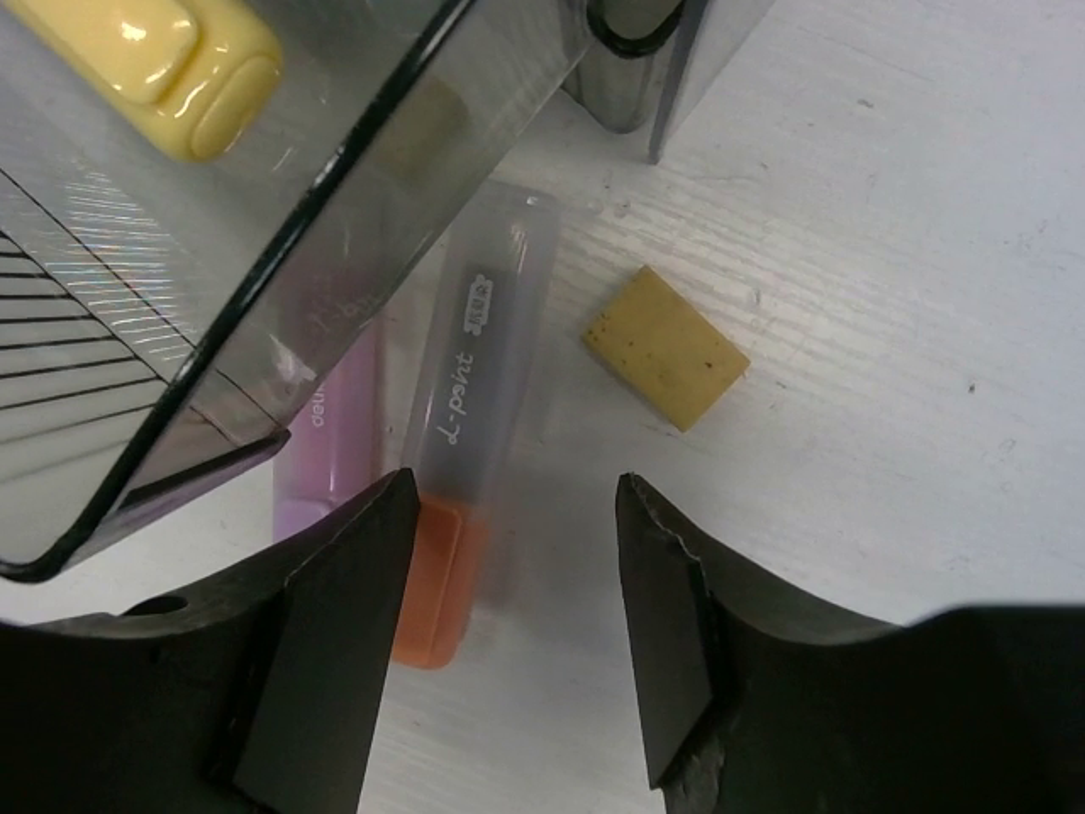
Quick one: tapping the orange cap seen at (x=445, y=568) to move it farther from the tan eraser. left or right side, as seen in the image? Answer: right
If you cut the photo vertically between the orange cap seen at (x=445, y=568) and the tan eraser, would the tan eraser be on the right-hand piece? Answer: yes
